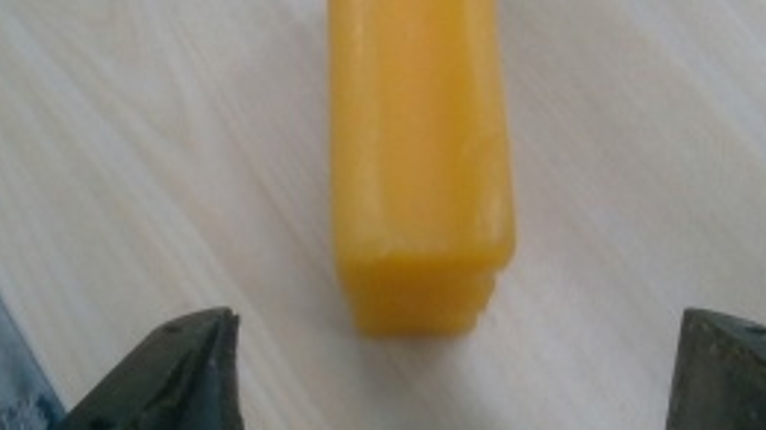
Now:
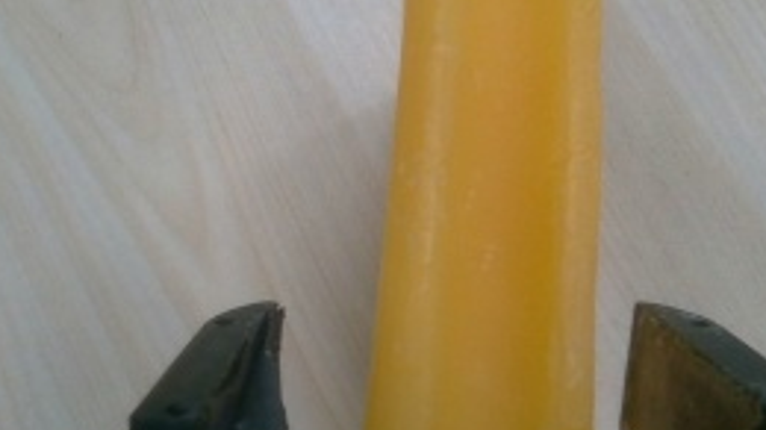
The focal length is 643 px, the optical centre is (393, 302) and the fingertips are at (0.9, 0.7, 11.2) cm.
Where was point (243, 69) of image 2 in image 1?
out of view
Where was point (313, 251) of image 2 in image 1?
[285, 135]
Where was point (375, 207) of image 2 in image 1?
[329, 93]
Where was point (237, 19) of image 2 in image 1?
out of view
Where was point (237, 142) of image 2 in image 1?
[206, 54]
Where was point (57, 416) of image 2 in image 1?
[88, 312]
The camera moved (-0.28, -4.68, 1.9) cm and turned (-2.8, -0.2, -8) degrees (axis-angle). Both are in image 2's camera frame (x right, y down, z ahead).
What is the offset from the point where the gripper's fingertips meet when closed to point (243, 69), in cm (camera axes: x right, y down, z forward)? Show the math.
Match in image 1: out of view, so can't triangulate
Depth by eye ≈ 16.6 cm
Right of the camera = (x - centre x) × depth / focal length = (243 - 393) × 16.6 / 643 = -3.9 cm
Down from the camera = (y - centre y) × depth / focal length = (69 - 302) × 16.6 / 643 = -6.0 cm
From the fingertips = (right, down, depth) - fingertips = (-3.9, -6.0, 16.6) - (0.9, 0.7, 11.2) = (-4.8, -6.7, 5.4) cm
Between the fingers? no
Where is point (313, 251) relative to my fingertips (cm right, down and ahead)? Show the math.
Match in image 1: (285, 135)
Lens distortion: small
Corrected for the turn = (285, 135) rotated by (2.8, 0.2, 8) degrees = (313, 88)
Disparity in y = 88 - 251 = -163 px
Pixels from centre = 88 - 302 = -214 px
Depth = (focal length × move down - pixels from centre × move ahead) / disparity = (643 × (-4.68) - (-214) × 1.9) / (-163) = (-3009.24 - (-406.6)) / (-163) = -2602.64 / (-163) = 16.0 cm
Right of the camera = (x - centre x) × depth / focal length = (313 - 393) × 16.0 / 643 = -2.0 cm
Down from the camera = (y - centre y) × depth / focal length = (251 - 302) × 16.0 / 643 = -1.3 cm
From the fingertips = (right, down, depth) - fingertips = (-2.0, -1.3, 16.0) - (0.9, 0.7, 11.2) = (-2.9, -2.0, 4.8) cm
Between the fingers? no
